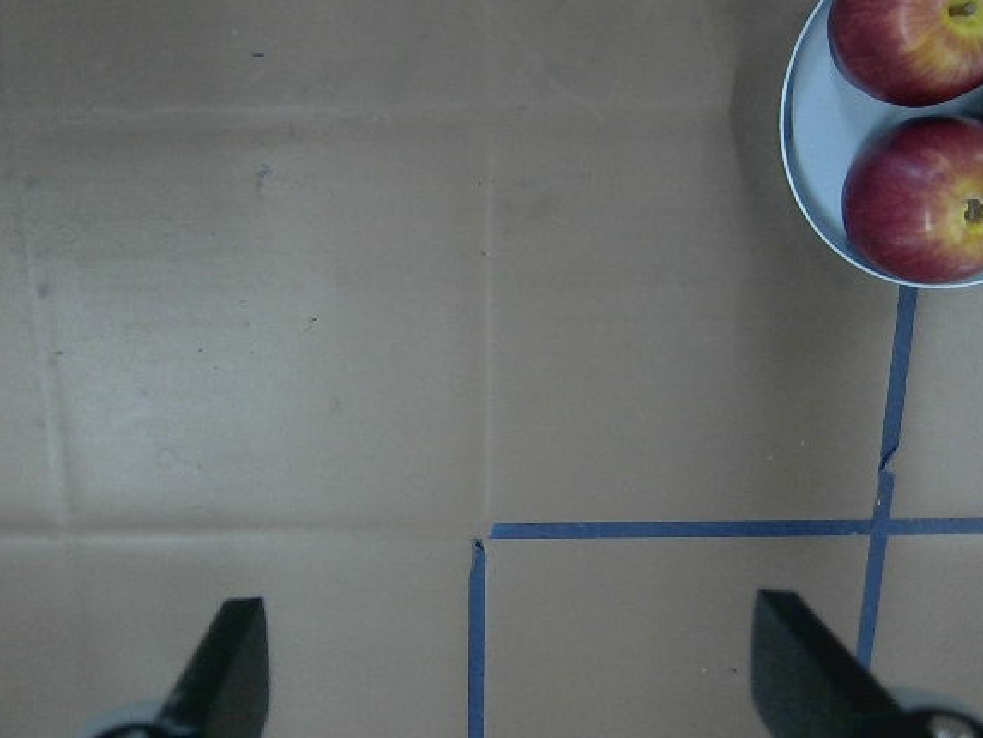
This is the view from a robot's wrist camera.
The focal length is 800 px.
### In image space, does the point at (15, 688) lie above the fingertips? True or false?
False.

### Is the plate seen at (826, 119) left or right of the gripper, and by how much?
My estimate is 18.3cm to the right.

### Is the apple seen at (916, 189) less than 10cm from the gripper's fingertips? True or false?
False.

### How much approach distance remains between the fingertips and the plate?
The plate: 26.8cm.

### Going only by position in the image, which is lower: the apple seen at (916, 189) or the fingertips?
In the image, the fingertips appear lower than the apple seen at (916, 189).

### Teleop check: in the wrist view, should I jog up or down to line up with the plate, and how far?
Should be 13.6cm up.

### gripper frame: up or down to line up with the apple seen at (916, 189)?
Go up.

